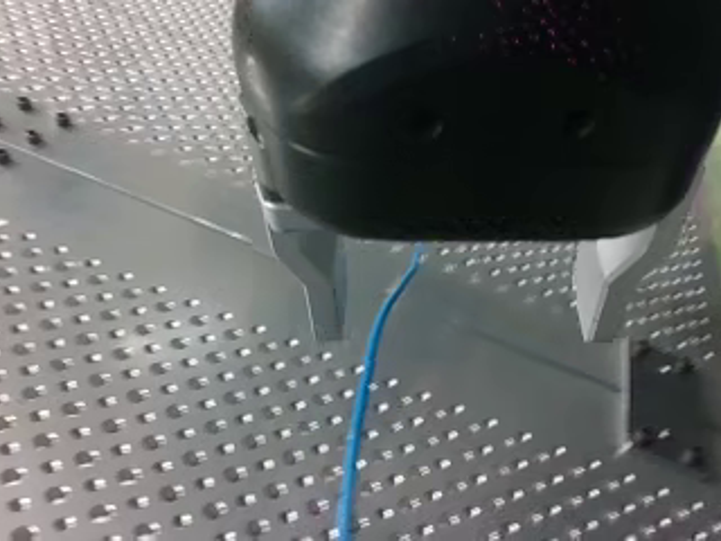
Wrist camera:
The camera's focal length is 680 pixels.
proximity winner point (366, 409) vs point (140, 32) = point (366, 409)
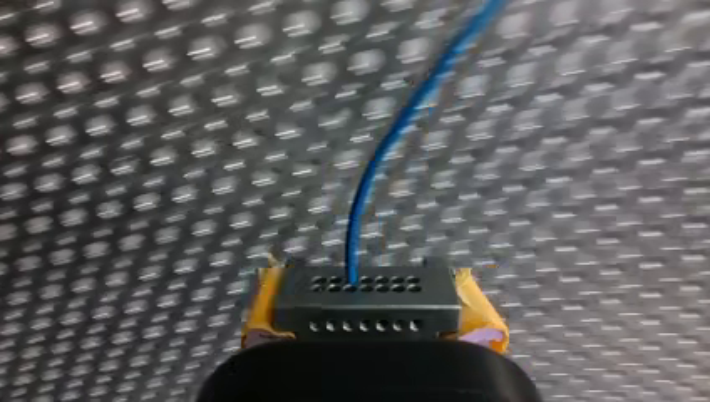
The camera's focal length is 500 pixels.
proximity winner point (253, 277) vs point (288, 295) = point (288, 295)
